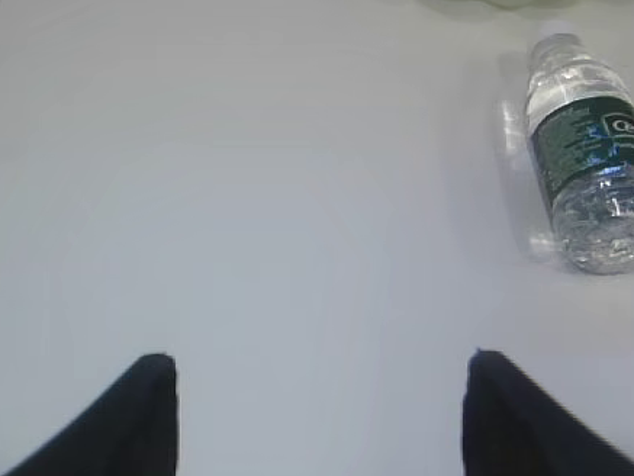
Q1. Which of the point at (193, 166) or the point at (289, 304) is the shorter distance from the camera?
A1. The point at (289, 304)

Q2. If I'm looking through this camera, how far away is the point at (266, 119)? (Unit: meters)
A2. Approx. 0.486m

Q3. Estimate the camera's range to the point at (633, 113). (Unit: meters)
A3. Approx. 0.398m

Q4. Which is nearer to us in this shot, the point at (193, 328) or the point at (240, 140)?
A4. The point at (193, 328)

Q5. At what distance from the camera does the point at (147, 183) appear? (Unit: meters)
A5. Approx. 0.455m

